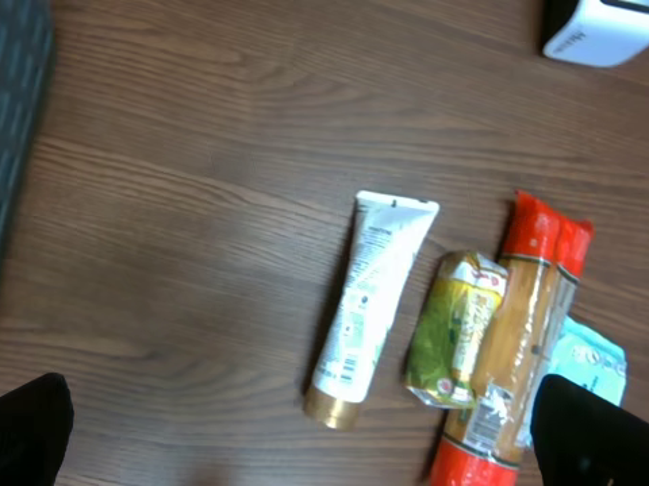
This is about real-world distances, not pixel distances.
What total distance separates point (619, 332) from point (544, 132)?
0.733ft

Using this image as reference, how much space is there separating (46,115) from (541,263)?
0.465 meters

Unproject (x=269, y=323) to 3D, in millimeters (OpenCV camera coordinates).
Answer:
(-52, 74, 405)

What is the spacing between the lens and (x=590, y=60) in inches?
18.49

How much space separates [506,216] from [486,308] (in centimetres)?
11.3

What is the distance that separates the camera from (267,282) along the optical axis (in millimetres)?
406

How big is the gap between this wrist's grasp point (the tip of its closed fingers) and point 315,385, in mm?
292

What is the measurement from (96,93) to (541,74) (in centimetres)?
44.4

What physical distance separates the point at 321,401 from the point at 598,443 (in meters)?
0.315

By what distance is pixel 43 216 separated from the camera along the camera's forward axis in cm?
37.0

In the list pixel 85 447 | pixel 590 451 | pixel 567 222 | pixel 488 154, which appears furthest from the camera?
pixel 488 154

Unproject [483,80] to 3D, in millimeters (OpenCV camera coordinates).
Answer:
(161, -167, 460)

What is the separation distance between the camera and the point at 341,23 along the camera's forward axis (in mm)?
432

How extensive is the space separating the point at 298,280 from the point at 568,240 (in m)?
0.254

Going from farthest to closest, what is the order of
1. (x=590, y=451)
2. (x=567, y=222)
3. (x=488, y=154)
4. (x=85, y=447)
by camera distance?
(x=488, y=154) > (x=567, y=222) > (x=85, y=447) > (x=590, y=451)

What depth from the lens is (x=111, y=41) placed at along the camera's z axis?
38.8 cm

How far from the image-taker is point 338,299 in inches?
16.45

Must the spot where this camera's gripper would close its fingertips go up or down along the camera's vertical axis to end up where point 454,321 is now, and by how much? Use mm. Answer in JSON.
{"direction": "down", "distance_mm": 36}

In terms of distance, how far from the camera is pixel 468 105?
0.455 meters

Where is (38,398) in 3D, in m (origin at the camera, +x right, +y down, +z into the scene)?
(-0.056, 0.030, 0.081)

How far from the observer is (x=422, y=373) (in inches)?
15.77

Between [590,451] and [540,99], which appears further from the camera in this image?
[540,99]

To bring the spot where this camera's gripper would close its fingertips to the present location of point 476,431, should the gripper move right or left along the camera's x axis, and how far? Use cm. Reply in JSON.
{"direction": "right", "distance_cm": 14.1}

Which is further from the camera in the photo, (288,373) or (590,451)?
(288,373)

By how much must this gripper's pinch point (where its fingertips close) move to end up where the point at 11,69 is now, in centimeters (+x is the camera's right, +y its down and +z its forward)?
(-20.8, -15.4, 19.1)

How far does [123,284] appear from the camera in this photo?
0.381 m
